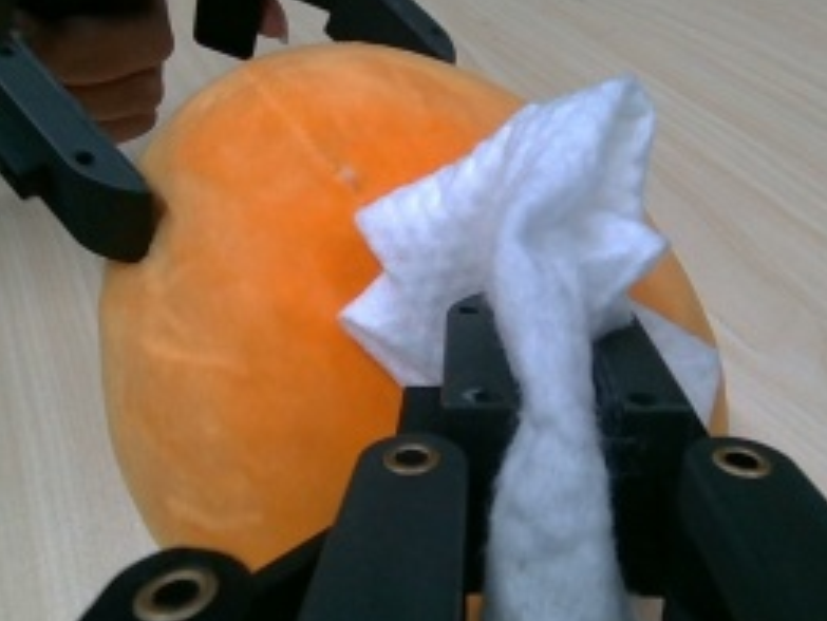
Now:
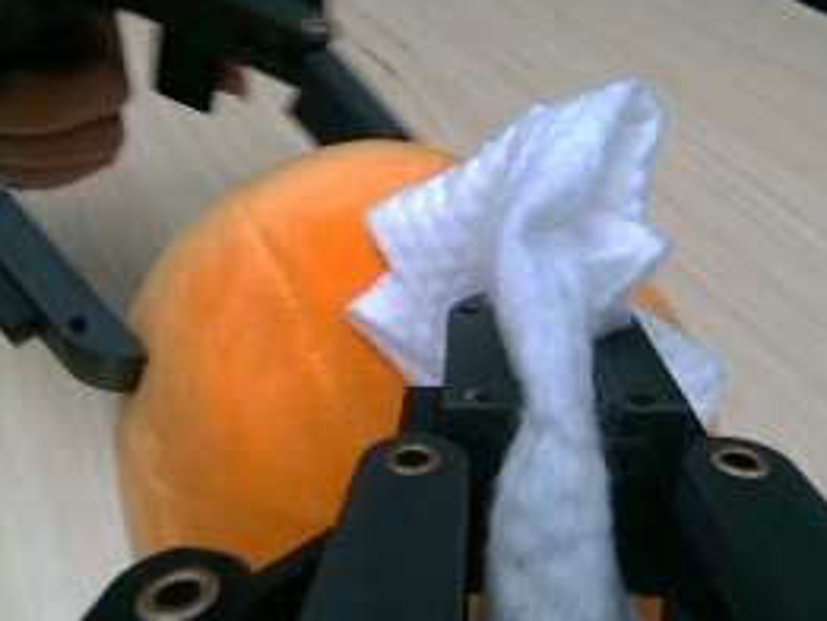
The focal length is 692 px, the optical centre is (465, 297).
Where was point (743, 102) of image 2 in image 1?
[821, 10]
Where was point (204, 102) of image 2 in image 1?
moved
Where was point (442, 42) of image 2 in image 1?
out of view
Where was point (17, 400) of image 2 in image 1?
[50, 379]
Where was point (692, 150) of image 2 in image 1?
[763, 67]
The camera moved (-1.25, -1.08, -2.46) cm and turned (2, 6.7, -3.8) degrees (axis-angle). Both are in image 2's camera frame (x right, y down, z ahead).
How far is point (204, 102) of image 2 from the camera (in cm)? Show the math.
In image 1: it moved, so can't triangulate
Estimated depth: about 20.5 cm
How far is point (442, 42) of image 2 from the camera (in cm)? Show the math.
In image 1: out of view, so can't triangulate
Estimated depth: about 44.4 cm
